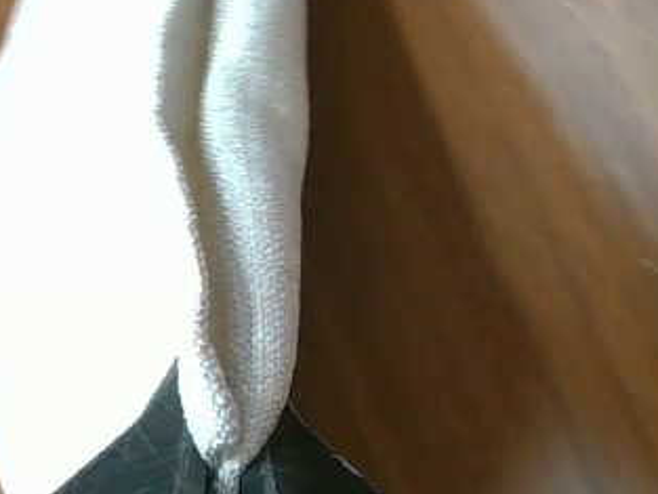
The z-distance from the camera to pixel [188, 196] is 4.6 inches.
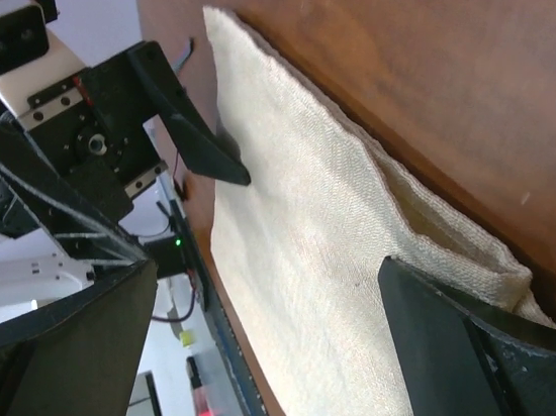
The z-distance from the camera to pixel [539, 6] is 3.3 inches.
